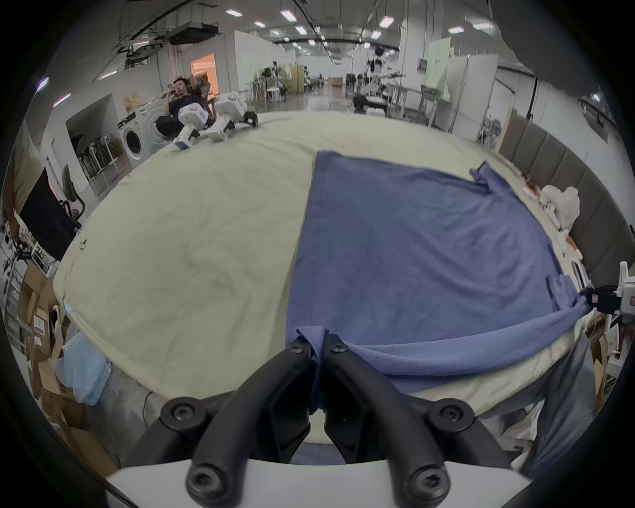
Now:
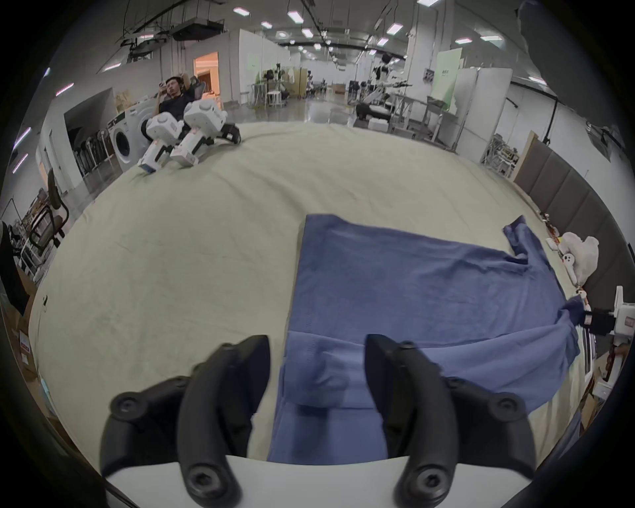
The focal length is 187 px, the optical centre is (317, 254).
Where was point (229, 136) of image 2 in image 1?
[250, 120]
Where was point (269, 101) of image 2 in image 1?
[269, 98]
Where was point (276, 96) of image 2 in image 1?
[275, 92]
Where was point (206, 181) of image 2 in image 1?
[243, 146]
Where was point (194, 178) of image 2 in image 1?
[230, 146]
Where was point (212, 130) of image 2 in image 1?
[237, 116]
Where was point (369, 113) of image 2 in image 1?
[366, 103]
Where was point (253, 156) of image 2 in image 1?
[274, 132]
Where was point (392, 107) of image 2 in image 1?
[389, 97]
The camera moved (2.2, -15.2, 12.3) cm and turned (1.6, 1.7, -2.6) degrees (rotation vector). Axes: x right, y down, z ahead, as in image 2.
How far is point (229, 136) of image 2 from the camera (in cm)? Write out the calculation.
Same point in image 1: (250, 120)
Lens distortion: too large to triangulate
Depth ~ 48.9 cm
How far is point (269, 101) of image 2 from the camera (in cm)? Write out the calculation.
Same point in image 1: (269, 98)
Lens distortion: too large to triangulate
Depth ~ 379.8 cm
